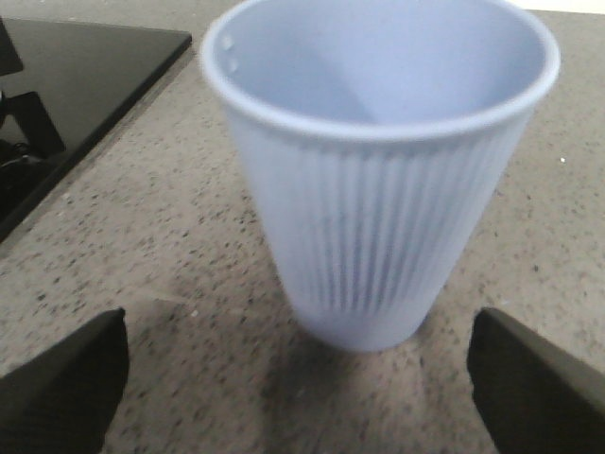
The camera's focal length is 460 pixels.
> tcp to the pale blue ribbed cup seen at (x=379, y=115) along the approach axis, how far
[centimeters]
About 6.5 cm
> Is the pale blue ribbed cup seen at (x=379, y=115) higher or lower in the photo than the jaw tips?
Higher
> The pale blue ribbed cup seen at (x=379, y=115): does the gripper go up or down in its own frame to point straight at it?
Up
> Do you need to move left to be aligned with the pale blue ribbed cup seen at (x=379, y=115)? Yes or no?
No
